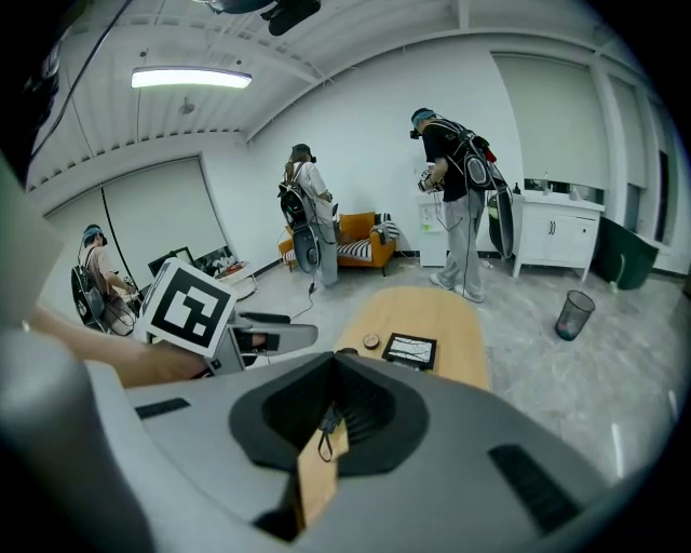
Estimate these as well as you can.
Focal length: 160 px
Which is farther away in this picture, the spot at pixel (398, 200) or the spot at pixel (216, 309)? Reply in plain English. The spot at pixel (398, 200) is the farther one.
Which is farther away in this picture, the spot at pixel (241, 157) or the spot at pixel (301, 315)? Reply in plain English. The spot at pixel (241, 157) is the farther one.
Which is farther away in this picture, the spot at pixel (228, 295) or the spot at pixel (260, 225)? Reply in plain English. The spot at pixel (260, 225) is the farther one.
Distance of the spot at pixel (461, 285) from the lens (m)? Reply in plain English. 1.22 meters.
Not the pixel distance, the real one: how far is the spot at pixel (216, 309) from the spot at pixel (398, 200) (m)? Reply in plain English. About 2.13 meters apart.
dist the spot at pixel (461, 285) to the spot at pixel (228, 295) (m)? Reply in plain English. Close to 1.61 meters.
